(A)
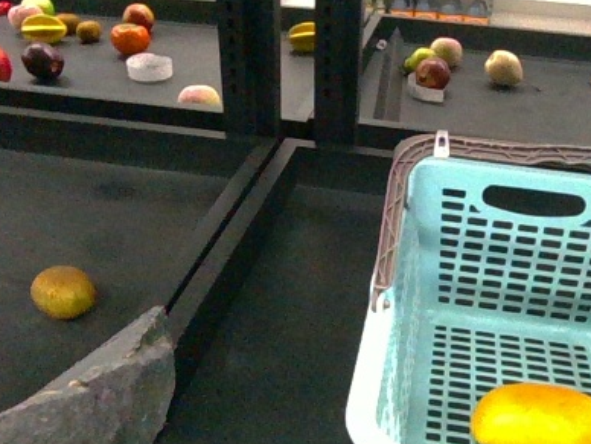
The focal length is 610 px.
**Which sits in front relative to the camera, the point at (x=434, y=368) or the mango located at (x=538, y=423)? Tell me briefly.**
The mango located at (x=538, y=423), by the look of it.

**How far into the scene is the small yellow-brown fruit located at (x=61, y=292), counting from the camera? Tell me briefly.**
Around 71.1 cm.

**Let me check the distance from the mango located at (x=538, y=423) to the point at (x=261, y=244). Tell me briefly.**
Close to 43.1 cm.

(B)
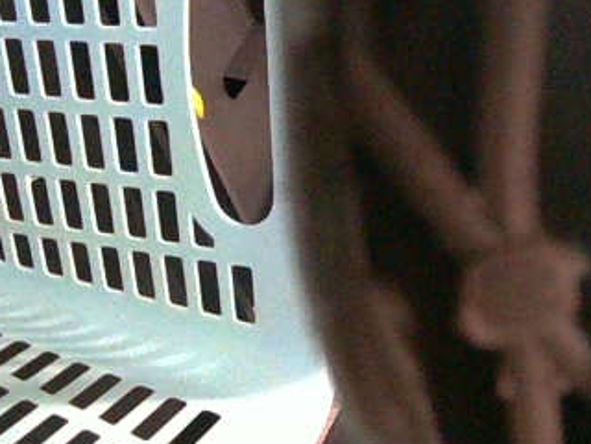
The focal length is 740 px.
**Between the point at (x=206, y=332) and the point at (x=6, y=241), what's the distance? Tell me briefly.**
10.1 cm

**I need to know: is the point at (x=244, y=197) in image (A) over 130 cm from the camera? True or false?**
false

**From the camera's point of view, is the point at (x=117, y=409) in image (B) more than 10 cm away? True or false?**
true

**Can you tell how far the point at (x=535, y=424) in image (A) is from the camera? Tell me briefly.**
Depth: 50.3 cm.

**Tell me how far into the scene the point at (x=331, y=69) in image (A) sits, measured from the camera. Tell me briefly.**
Its depth is about 90.9 cm.

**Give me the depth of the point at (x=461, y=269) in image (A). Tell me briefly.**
Somewhere near 67.6 cm.

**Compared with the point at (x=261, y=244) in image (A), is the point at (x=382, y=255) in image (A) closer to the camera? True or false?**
true

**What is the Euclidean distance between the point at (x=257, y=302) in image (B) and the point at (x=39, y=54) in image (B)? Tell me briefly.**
Estimated: 12.2 cm.

